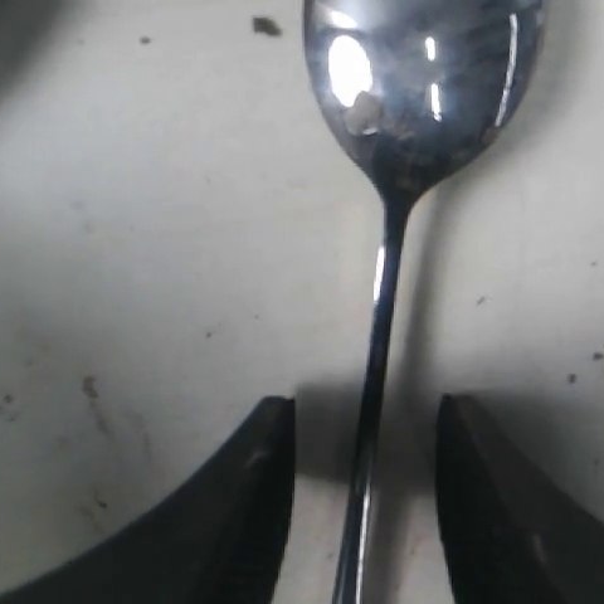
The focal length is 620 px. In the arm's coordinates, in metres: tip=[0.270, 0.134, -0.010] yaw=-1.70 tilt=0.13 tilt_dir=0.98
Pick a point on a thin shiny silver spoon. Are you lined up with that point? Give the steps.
Thin shiny silver spoon: at (393, 215)
Going straight down, the gripper lands at: (369, 438)
Offset right in the image ~ 0.003 m
Offset up in the image ~ 0.045 m
Image right, in the arm's axes = (cos(yaw), sin(yaw)) = (cos(-1.70), sin(-1.70)) = (-0.129, -0.992)
Image up, in the arm's axes = (-sin(yaw), cos(yaw)) = (0.992, -0.129)
Move = offset right * image right + offset up * image up = 0.003 * (-0.129, -0.992) + 0.045 * (0.992, -0.129) = (0.044, -0.009) m
New position = tip + move = (0.270, 0.134) + (0.044, -0.009) = (0.314, 0.125) m
Distance to move = sqrt(0.044**2 + (-0.009)**2) = 0.045 m
Lined up (within 0.02 m)? 0.045 >= 0.02, so no
